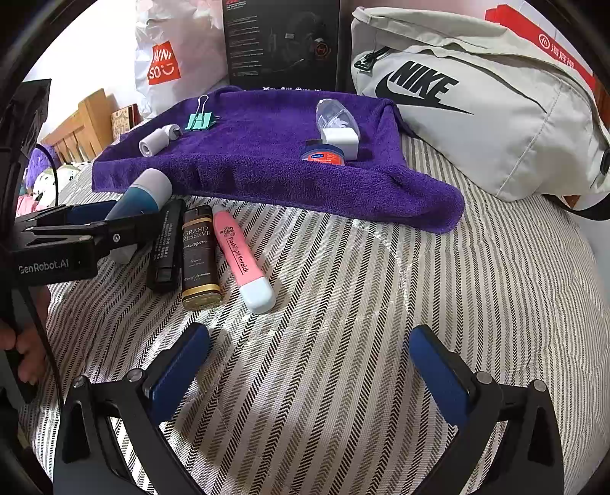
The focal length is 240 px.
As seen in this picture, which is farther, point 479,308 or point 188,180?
point 188,180

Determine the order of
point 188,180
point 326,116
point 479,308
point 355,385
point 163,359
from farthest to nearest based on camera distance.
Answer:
1. point 326,116
2. point 188,180
3. point 479,308
4. point 355,385
5. point 163,359

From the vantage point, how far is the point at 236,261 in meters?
0.123

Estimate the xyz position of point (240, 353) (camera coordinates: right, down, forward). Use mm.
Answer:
(-34, 46, 103)

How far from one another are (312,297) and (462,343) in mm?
89

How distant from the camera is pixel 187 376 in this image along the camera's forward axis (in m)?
0.076

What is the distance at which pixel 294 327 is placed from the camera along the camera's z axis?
0.112 m

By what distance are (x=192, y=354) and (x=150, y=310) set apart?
5.6 centimetres

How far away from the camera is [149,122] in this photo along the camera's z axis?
24.0cm

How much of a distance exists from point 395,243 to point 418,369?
0.081m

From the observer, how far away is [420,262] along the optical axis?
0.136 meters

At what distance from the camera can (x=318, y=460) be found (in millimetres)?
72

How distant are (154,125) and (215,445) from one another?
377mm

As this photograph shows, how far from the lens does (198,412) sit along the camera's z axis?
8.2 cm

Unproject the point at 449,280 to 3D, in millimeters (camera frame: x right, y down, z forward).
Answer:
(88, 14, 128)

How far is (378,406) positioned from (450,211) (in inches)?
4.90

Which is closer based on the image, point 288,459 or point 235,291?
point 288,459

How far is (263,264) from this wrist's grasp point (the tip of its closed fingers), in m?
0.044

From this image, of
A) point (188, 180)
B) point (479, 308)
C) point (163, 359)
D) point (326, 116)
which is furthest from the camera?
point (326, 116)

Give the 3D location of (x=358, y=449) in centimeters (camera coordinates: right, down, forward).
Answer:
(2.1, 8.2, 7.5)

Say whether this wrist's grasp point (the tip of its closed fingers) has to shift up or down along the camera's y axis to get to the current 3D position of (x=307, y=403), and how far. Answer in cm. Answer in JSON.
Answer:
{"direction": "down", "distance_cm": 2.7}

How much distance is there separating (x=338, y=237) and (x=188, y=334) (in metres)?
0.103

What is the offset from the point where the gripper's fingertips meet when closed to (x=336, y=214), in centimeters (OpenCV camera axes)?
(1.7, -6.7, 3.0)

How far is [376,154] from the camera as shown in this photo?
7.42 inches

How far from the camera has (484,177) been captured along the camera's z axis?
0.184 meters

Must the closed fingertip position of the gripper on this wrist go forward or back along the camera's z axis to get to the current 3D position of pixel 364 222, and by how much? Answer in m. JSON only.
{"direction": "forward", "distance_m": 0.026}

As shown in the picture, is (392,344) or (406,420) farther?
(392,344)
